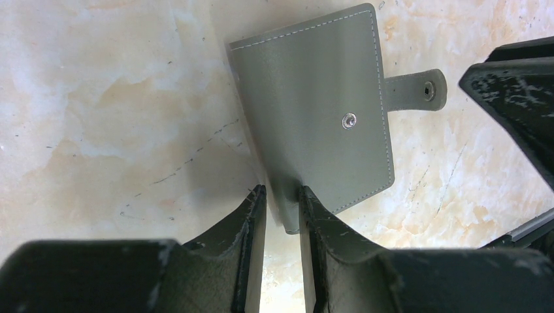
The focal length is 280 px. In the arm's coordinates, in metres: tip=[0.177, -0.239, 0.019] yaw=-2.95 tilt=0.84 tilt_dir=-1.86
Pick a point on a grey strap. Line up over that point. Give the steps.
Grey strap: at (414, 90)
Going straight down, the gripper lands at: (281, 193)
Offset right in the picture ≈ 0.062 m
Offset up in the picture ≈ 0.054 m
Picture right, in the arm's axes = (cos(yaw), sin(yaw)) = (cos(-2.95), sin(-2.95)) = (-0.982, -0.190)
Picture up, in the arm's axes = (-sin(yaw), cos(yaw)) = (0.190, -0.982)
Move = offset right × picture right + offset up × picture up = 0.062 × (-0.982, -0.190) + 0.054 × (0.190, -0.982) = (-0.051, -0.065) m
Target = tip + move = (0.177, -0.239) + (-0.051, -0.065) = (0.126, -0.304) m
Length of the move = √((-0.051)² + (-0.065)²) = 0.083 m
Lined up to begin with (within 0.02 m)? 0.083 ≥ 0.02, so no
